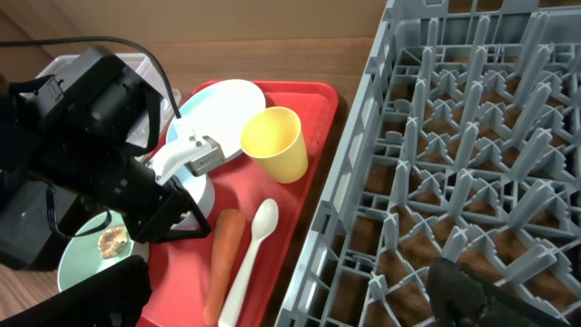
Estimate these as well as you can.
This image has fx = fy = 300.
1. how far is the hand from the spoon at the finger tips
approx. 27.7 cm
2. lateral offset of the red tray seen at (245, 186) from the gripper fingers?
6.2 cm left
3. The grey rack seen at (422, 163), left or right of the fingertips, and how much?
15.5 cm right
4. If we only count the gripper's forward direction, how far is the red tray from the fingertips?
approx. 29.6 cm
